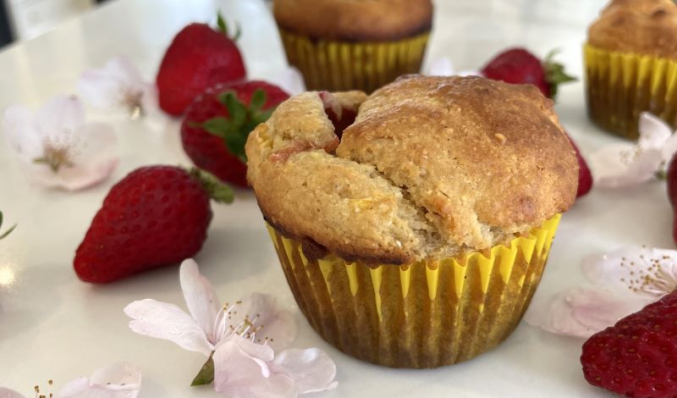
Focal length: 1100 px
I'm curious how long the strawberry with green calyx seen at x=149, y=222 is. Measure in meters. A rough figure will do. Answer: 0.04 meters
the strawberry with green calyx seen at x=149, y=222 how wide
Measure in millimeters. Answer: 24 millimeters
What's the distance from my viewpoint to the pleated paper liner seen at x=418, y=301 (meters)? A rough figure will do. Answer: 0.24 meters
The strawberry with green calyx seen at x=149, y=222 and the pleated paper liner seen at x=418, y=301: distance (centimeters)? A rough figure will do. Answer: 7 centimeters
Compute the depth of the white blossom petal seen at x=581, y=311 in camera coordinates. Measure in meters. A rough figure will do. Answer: 0.26 meters
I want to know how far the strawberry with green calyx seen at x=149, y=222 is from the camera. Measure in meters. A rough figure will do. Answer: 0.27 meters
